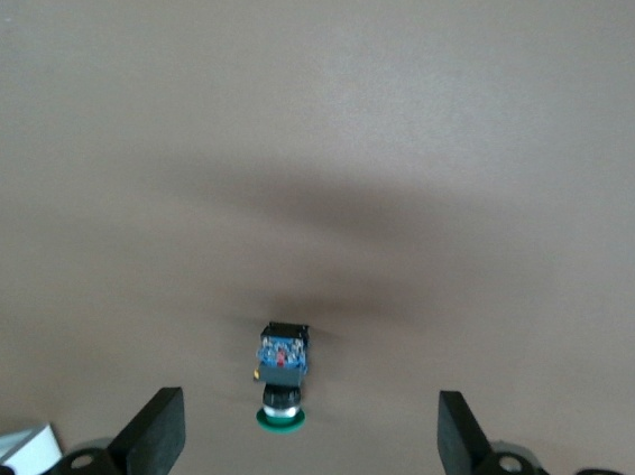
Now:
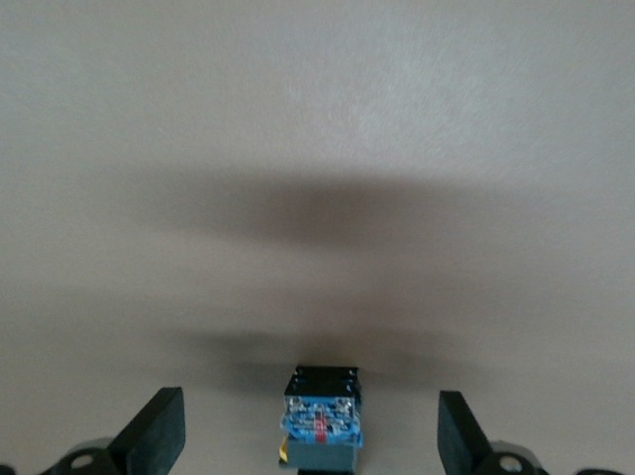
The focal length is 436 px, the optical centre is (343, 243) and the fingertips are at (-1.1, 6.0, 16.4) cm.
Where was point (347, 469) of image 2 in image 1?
[295, 386]
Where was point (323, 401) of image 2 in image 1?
[284, 341]
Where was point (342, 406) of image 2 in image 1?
[295, 345]
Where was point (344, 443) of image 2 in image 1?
[295, 368]
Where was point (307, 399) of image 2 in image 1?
[274, 339]
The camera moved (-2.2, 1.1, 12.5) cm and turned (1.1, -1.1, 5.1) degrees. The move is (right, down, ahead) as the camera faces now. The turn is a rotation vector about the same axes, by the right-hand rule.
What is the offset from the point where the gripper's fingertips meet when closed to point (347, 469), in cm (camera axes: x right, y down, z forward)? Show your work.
In image 1: (295, 386)
Lens distortion: small
Without the rotation = (295, 386) rotated by (-1.1, 1.1, -5.1) degrees = (316, 398)
Shift in y = 398 - 469 = -71 px
Pixels from centre = 398 - 243 = 155 px
Depth = (focal length × move down - pixels from centre × move ahead) / shift = (436 × 1.1 - 155 × 12.5) / (-71) = (479.6 - 1937.5) / (-71) = -1457.9 / (-71) = 20.5 cm
Right of the camera = (x - centre x) × depth / focal length = (347 - 343) × 20.5 / 436 = 0.2 cm
Down from the camera = (y - centre y) × depth / focal length = (469 - 243) × 20.5 / 436 = 10.6 cm
Offset = (right, down, depth) - fingertips = (0.2, 10.6, 20.5) - (-1.1, 6.0, 16.4) = (1.3, 4.6, 4.1) cm
Between the fingers? no
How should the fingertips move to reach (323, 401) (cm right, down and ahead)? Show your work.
In image 1: (284, 341)
Lens distortion: small
Without the rotation = (284, 341) rotated by (-1.1, 1.1, -5.1) degrees = (302, 354)
Shift in y = 354 - 401 = -47 px
Pixels from centre = 354 - 243 = 111 px
Depth = (focal length × move down - pixels from centre × move ahead) / shift = (436 × 1.1 - 111 × 12.5) / (-47) = (479.6 - 1387.5) / (-47) = -907.9 / (-47) = 19.3 cm
Right of the camera = (x - centre x) × depth / focal length = (323 - 343) × 19.3 / 436 = -0.9 cm
Down from the camera = (y - centre y) × depth / focal length = (401 - 243) × 19.3 / 436 = 7.0 cm
Offset = (right, down, depth) - fingertips = (-0.9, 7.0, 19.3) - (-1.1, 6.0, 16.4) = (0.2, 1.0, 2.9) cm
Between the fingers? no
